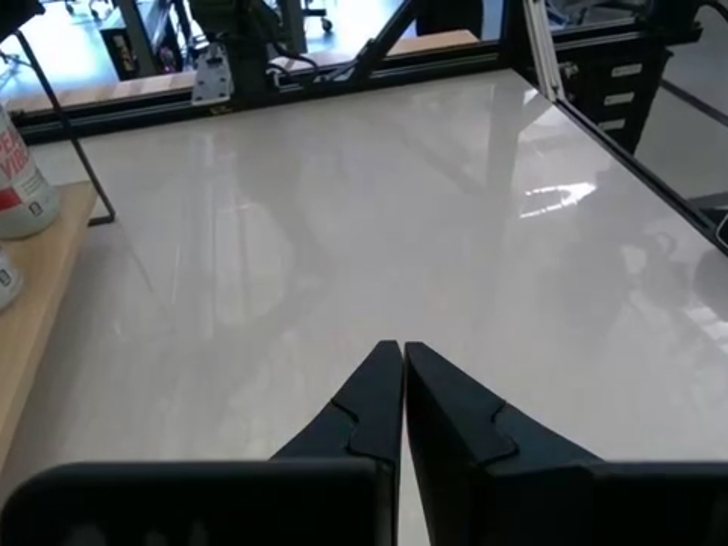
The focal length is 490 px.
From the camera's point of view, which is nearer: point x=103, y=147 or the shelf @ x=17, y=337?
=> the shelf @ x=17, y=337
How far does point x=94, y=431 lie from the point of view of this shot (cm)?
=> 32 centimetres
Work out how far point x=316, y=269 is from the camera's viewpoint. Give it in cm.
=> 43 centimetres
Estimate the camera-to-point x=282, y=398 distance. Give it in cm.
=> 34 centimetres
